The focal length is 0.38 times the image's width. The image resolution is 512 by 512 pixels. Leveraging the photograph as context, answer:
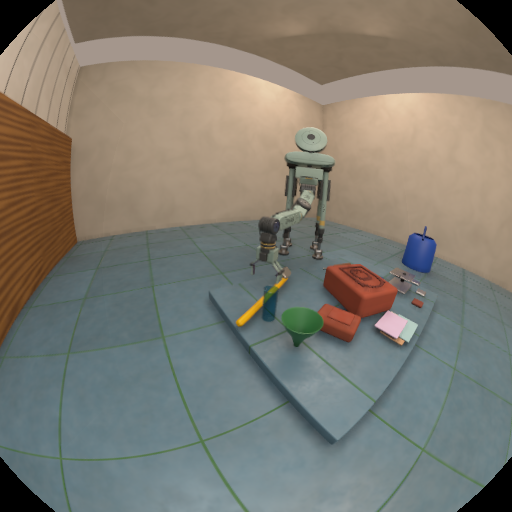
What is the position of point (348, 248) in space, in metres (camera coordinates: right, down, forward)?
(0.988, -0.080, 1.933)

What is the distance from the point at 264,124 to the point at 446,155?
8.962 ft

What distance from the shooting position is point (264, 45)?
5.821ft

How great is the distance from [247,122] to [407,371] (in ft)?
10.400

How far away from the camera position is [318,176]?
1286mm

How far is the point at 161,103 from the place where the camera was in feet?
5.706

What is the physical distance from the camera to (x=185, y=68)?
1.649 metres

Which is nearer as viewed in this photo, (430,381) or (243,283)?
(430,381)

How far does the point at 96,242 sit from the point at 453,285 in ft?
12.274

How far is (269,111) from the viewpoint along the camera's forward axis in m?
2.517

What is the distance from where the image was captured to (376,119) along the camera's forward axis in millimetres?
2189

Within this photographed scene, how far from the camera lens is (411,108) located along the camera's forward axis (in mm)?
1623

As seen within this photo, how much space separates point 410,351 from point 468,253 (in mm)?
2357

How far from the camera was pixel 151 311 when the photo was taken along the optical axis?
82.3 centimetres

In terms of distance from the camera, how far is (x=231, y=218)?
9.380ft

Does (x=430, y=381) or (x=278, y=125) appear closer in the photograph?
(x=430, y=381)

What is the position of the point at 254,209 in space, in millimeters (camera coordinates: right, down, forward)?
(-24, -729, 3013)

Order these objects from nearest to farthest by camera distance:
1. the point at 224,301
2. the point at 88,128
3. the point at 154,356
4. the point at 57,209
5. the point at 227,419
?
the point at 227,419 < the point at 154,356 < the point at 224,301 < the point at 57,209 < the point at 88,128

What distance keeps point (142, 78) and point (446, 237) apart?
4.470 meters

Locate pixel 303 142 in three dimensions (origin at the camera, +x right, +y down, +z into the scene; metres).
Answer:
(0.346, -0.826, 1.234)

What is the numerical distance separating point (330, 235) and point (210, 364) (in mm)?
2242

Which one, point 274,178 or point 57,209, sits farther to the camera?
point 274,178

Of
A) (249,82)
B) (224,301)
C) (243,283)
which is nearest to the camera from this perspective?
(224,301)
